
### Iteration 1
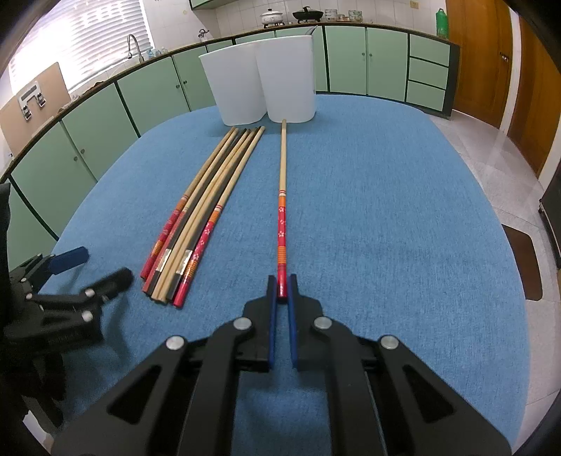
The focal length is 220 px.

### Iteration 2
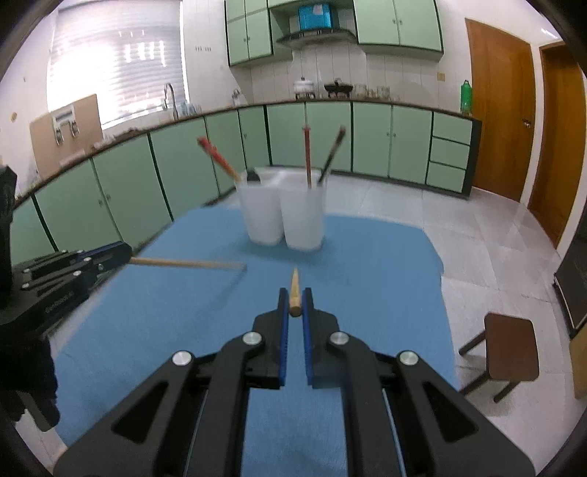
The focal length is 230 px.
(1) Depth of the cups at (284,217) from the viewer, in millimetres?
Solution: Approx. 371 mm.
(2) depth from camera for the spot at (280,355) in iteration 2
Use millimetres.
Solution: Approx. 73 mm.
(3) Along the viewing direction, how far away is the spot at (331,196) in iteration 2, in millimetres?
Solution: Approx. 1776 mm.
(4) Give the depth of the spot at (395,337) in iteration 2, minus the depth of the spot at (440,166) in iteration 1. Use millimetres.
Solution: 60 mm.
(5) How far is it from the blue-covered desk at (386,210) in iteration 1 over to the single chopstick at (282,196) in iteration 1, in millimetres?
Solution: Approx. 82 mm.
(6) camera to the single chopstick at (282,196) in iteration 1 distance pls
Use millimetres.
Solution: Approx. 168 mm.
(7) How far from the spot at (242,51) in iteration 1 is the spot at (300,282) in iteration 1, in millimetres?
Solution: Approx. 265 mm.
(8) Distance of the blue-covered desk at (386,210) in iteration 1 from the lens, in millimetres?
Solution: Approx. 151 mm.
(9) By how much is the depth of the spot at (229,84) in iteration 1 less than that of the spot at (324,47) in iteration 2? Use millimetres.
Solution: 1612 mm.
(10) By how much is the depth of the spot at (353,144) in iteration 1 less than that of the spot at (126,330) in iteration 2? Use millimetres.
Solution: 41 mm.
